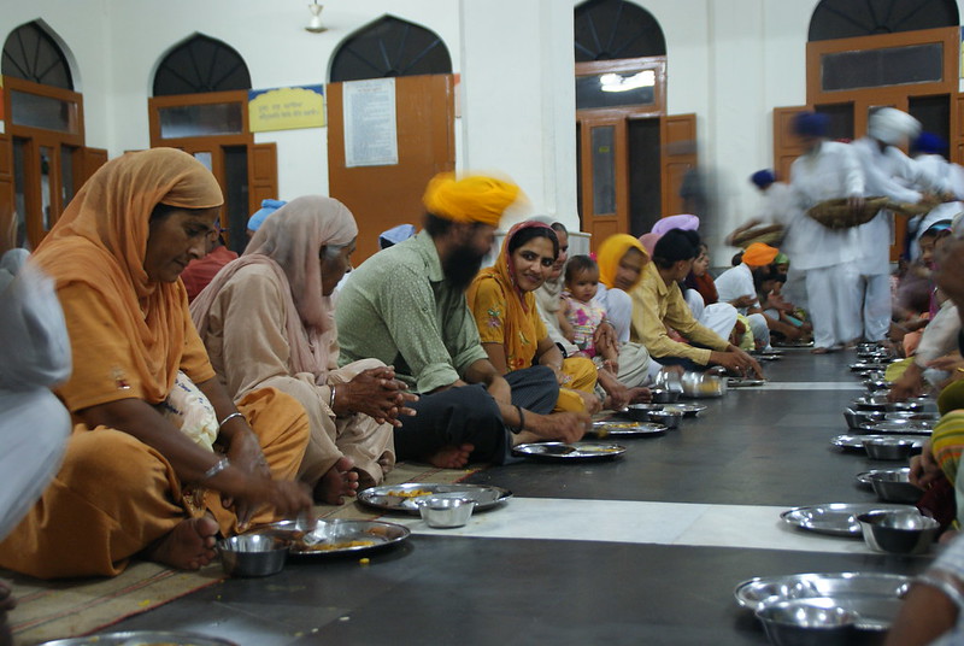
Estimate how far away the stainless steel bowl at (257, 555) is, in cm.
207.8
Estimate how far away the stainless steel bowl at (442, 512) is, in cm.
245.3
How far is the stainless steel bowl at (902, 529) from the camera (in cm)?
209.4
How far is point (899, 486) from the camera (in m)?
2.615
